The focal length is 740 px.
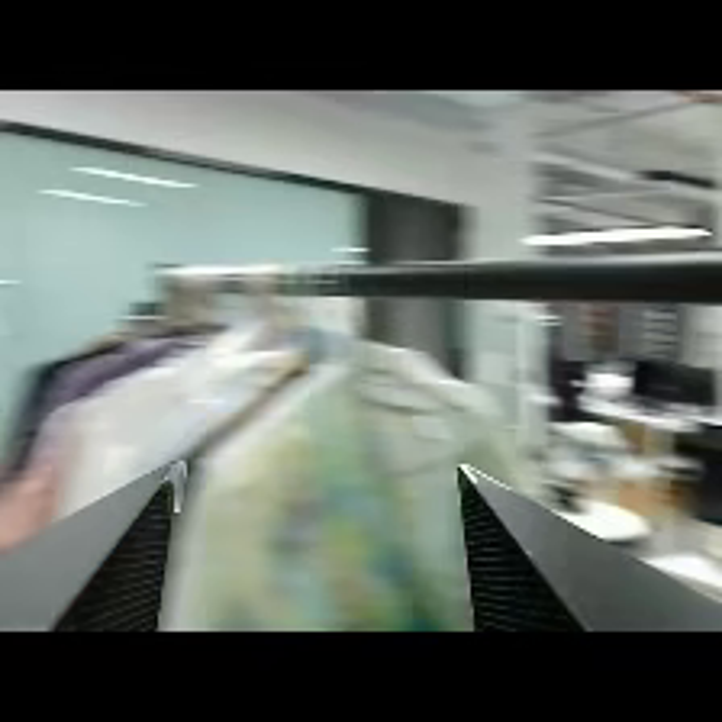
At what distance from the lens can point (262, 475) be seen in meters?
0.633

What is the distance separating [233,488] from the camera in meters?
0.621
